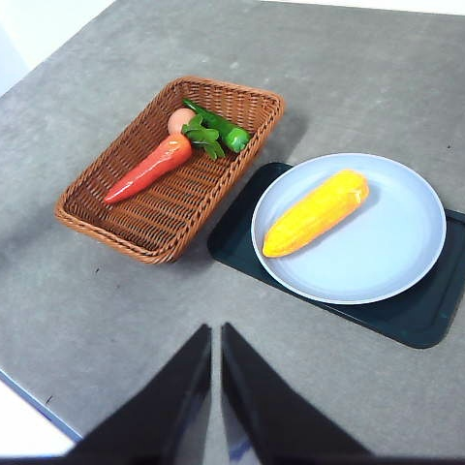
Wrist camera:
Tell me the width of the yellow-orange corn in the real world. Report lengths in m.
The yellow-orange corn is roughly 0.044 meters across.
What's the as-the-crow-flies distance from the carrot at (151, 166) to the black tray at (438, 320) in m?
The black tray lies at a distance from the carrot of about 0.372 meters.
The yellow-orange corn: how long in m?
The real-world length of the yellow-orange corn comes to approximately 0.137 meters.
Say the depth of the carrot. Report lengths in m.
Seen from the camera, the carrot lies at a depth of 0.570 meters.
